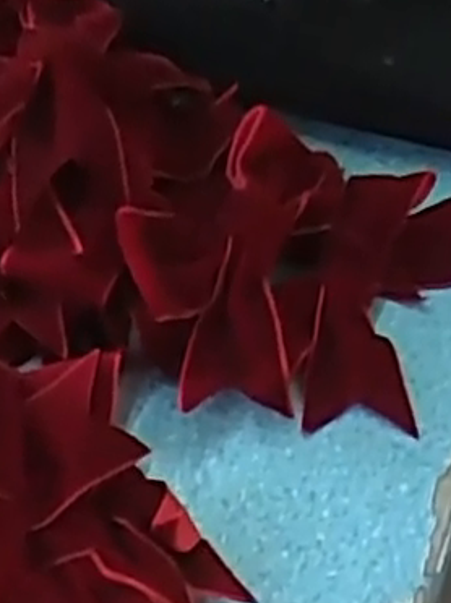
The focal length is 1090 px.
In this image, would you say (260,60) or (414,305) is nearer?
(414,305)

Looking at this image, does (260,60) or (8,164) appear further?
(260,60)

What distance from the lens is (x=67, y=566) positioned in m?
0.321

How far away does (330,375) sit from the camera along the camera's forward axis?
384 mm

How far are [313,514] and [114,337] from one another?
0.096 m

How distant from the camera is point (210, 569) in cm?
33.1

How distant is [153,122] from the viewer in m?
0.438

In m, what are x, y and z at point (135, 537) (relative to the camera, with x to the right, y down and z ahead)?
(-0.028, 0.073, 0.331)

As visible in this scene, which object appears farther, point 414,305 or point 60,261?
point 414,305

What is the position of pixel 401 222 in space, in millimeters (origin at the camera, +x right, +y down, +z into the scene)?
(71, -31, 436)

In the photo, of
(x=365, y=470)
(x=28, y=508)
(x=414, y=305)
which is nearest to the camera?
(x=28, y=508)

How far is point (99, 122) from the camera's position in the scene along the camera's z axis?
1.302ft

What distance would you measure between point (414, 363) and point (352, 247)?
5.5cm

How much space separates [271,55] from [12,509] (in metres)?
0.250

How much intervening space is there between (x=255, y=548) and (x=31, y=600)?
0.251 ft

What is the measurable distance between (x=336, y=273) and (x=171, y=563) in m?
0.148

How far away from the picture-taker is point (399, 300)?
1.404ft

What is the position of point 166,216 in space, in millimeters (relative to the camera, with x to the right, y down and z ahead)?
(-21, -30, 388)

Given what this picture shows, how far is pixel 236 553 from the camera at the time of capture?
0.348 meters

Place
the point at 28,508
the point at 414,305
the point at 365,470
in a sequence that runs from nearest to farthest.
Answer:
the point at 28,508
the point at 365,470
the point at 414,305

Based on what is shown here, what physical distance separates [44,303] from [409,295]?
0.473 feet

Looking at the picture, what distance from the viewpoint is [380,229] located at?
43.1 centimetres

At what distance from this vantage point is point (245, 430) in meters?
0.382
